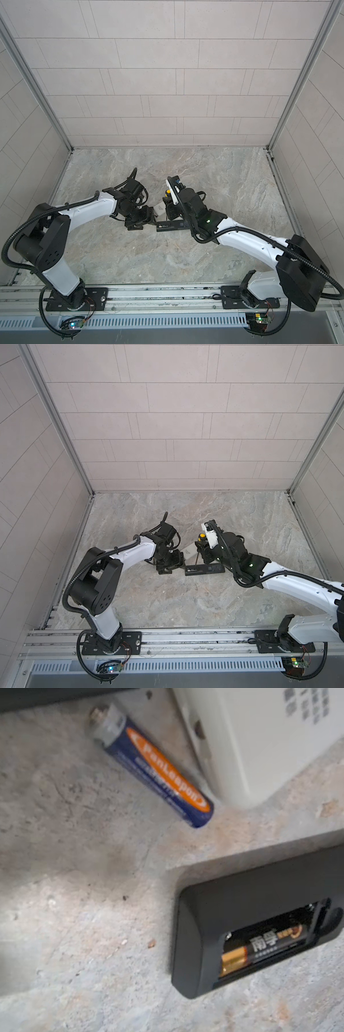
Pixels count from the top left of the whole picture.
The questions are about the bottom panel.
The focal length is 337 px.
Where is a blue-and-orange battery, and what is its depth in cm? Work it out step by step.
Pixel: (150, 766)
Edges: (93, 708), (205, 824)
Size in the image = √((205 - 93)² + (824 - 708)²) = 161 px
Physical size ≈ 4.3 cm
Distance = focal length × physical size / size in the image = 337 × 4.3 / 161 = 9.0 cm
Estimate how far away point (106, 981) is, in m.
0.123
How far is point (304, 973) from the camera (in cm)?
19.3
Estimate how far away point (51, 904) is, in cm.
10.0
